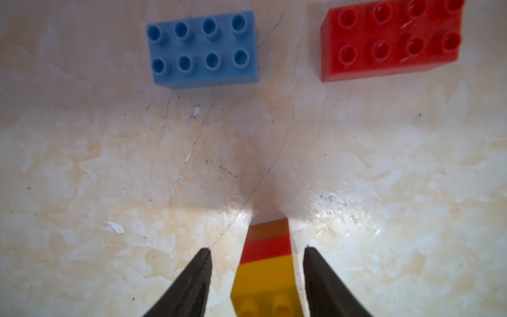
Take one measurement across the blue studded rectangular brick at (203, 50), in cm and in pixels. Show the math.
Actual size ≈ 6.3 cm
Endpoints: (150, 56), (255, 46)
Size in the image = √((255 - 150)² + (56 - 46)²) = 105 px
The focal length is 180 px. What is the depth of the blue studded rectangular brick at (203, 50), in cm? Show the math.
Depth = focal length × actual size / size in the image = 180 × 6.3 / 105 = 10.8 cm
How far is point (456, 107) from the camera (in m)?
0.11
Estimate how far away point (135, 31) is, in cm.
12.3
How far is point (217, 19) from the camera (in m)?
0.10
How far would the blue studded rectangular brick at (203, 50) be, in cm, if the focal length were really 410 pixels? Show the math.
Depth = focal length × actual size / size in the image = 410 × 6.3 / 105 = 24.6 cm
